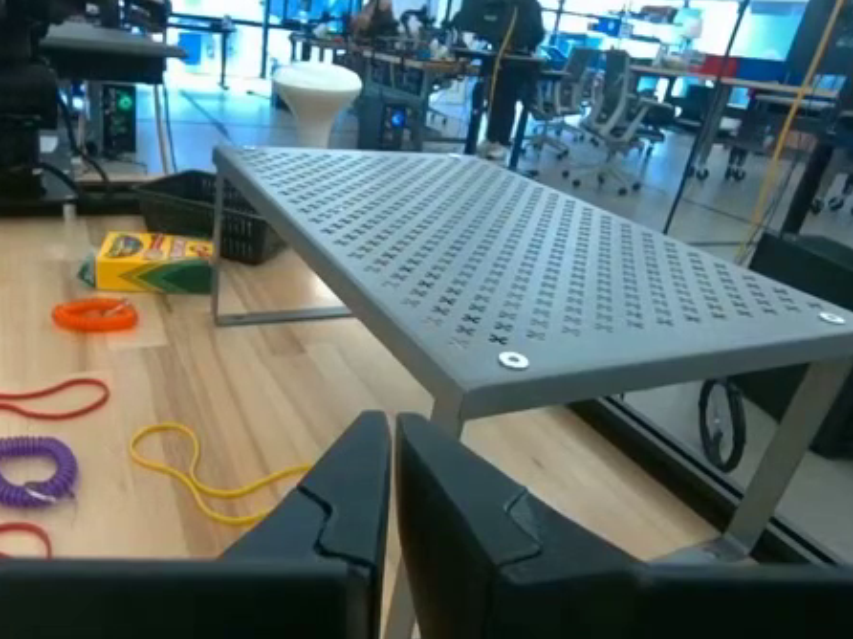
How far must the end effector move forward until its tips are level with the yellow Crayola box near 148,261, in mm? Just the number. 408
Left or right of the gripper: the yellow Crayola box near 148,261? left
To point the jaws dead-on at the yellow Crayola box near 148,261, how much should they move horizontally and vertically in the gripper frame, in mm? 173 left, 73 down
